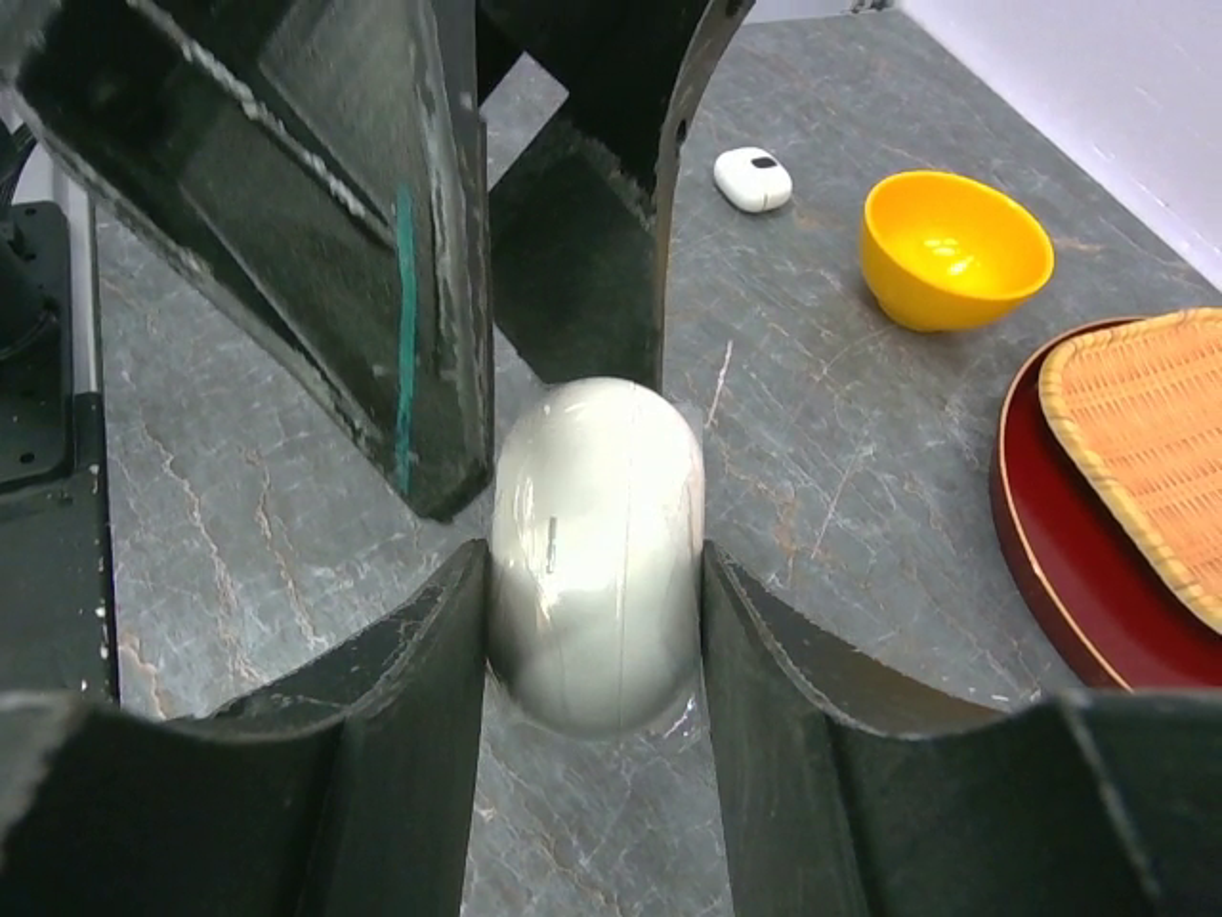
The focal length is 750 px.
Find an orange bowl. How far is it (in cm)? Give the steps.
Pixel: (955, 245)
Edge pixels: (860, 251), (1054, 251)
Size in pixels = 1054 - 860 = 194 px
Real size ≈ 11.3 cm
Distance = focal length * real size / size in pixels = 750 * 11.3 / 194 = 43.7 cm
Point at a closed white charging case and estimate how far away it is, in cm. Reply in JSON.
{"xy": [592, 478], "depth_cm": 13.3}
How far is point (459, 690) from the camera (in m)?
0.11
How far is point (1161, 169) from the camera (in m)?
0.57
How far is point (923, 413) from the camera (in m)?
0.43
